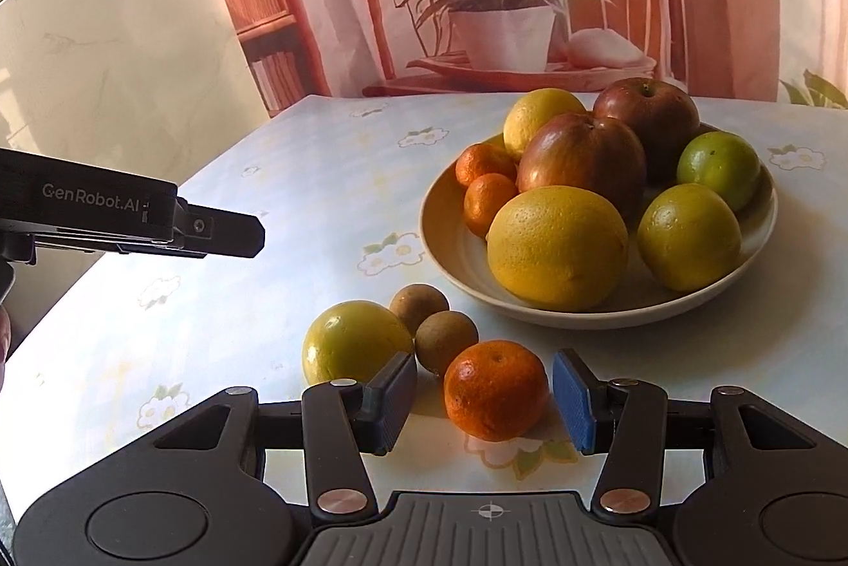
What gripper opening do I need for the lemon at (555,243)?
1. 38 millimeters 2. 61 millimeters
2.
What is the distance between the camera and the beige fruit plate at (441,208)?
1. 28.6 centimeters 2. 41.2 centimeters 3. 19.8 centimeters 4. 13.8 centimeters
1.
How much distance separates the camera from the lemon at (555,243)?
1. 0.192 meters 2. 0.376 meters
1.
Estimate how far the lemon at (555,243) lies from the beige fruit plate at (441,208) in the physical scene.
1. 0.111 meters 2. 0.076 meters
1.
